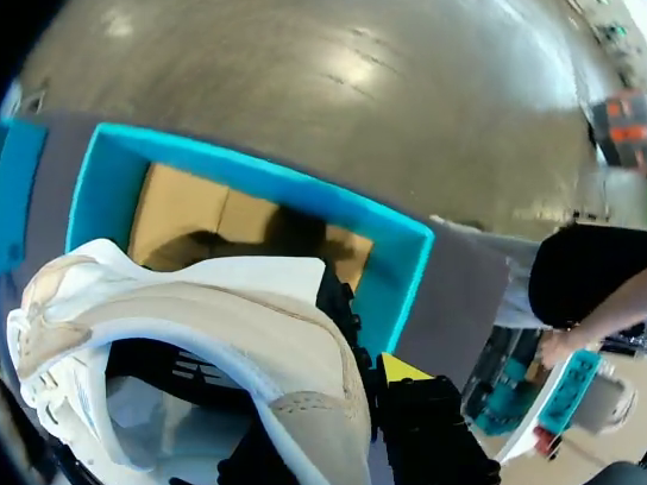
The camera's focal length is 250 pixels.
[INFO] 3D dist the shoe at (201, 328) to the spot at (470, 118) (centimeters): 168.4
[INFO] farther target (the shoe at (201, 328), the spot at (470, 118)): spot at (470, 118)
[INFO] the spot at (287, 312) camera range (centimeters): 9.1
[INFO] point-to-point distance the spot at (483, 200)–the spot at (481, 96) (centimeters): 74.7
[INFO] the spot at (412, 90) range from camera (centimeters): 115.4
[INFO] the spot at (412, 90) distance from the spot at (381, 460) (centimeters): 159.0
